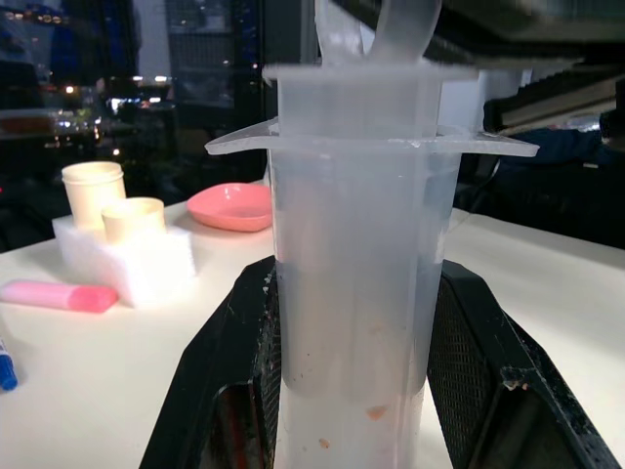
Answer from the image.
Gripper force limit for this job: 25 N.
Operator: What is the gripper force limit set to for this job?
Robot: The gripper force limit is 25 N.
Operator: Is it the case that the pink bowl seen at (231, 206) is closer to the camera than the syringe seen at (352, 283)? Write 1 for yes and 0 for no.
Robot: 0
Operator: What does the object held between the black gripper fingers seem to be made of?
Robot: It seems to be made of translucent plastic.
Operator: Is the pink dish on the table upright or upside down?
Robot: Upright
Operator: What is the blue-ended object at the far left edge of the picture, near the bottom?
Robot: Part of a blue and white marker or pen
